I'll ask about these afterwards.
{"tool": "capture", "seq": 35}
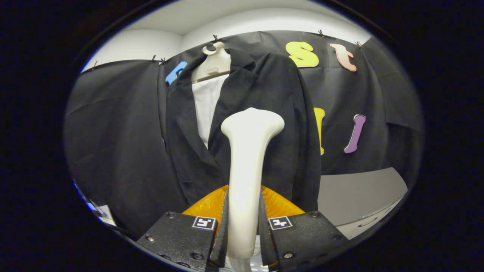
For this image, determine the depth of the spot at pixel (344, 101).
The camera is separated from the spot at pixel (344, 101) by 474 millimetres.
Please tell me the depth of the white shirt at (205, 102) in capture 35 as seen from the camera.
The camera sees the white shirt at (205, 102) in capture 35 at a depth of 274 millimetres.
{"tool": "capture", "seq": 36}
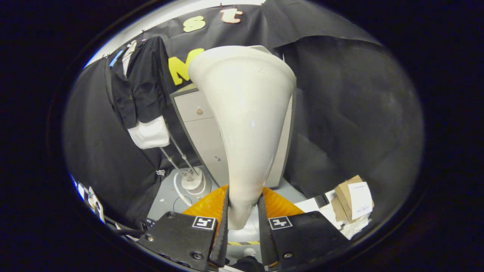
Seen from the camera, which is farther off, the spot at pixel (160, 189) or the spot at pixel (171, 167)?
Comparing the spot at pixel (160, 189) with the spot at pixel (171, 167), the object at greater depth is the spot at pixel (171, 167).
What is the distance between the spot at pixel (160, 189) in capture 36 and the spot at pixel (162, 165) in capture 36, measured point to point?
The spot at pixel (160, 189) in capture 36 and the spot at pixel (162, 165) in capture 36 are 71 millimetres apart.
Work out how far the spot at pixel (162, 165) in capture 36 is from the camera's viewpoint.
Measured from the camera, the spot at pixel (162, 165) in capture 36 is 238 millimetres away.
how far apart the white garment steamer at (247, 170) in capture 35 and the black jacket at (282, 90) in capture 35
Taking depth into account, the white garment steamer at (247, 170) in capture 35 and the black jacket at (282, 90) in capture 35 are 189 millimetres apart.
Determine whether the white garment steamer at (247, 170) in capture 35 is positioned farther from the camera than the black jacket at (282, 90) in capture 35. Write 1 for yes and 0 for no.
0
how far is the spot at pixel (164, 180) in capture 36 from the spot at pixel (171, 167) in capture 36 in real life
Straight-line distance, the spot at pixel (171, 167) in capture 36 to the spot at pixel (164, 180) in capture 36: 46 millimetres.
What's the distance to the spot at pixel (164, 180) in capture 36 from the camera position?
The spot at pixel (164, 180) in capture 36 appears at a camera distance of 217 millimetres.
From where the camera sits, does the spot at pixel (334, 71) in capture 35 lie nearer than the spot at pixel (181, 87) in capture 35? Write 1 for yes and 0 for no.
0
